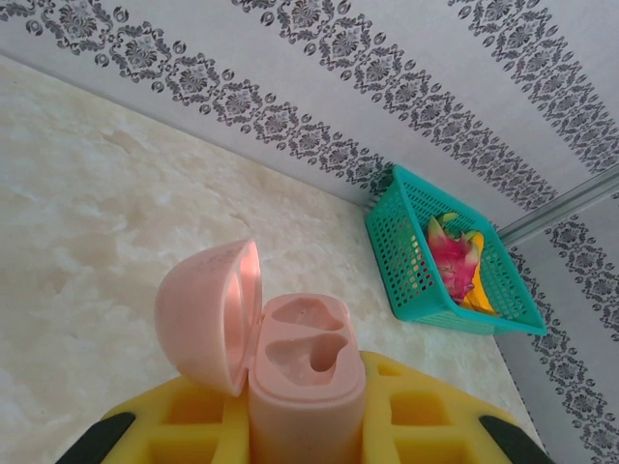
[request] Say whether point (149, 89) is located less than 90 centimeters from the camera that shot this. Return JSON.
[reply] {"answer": true}
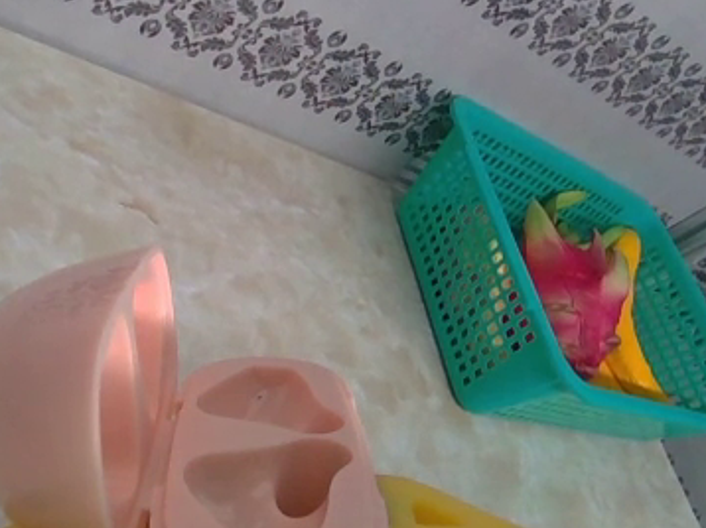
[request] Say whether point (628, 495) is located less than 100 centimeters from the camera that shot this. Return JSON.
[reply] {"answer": true}
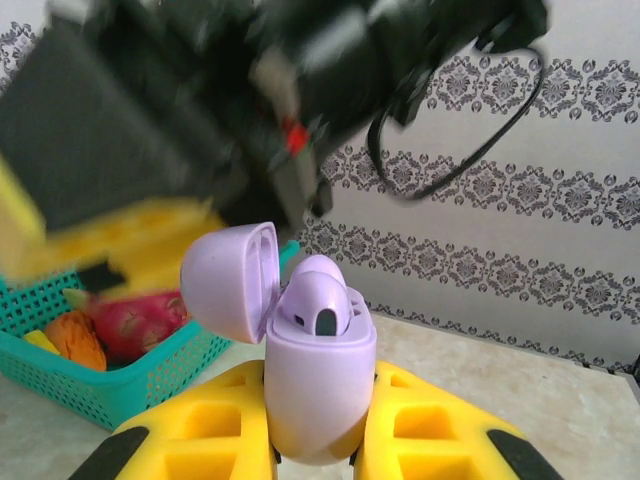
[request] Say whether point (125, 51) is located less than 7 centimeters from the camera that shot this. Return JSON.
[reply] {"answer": false}
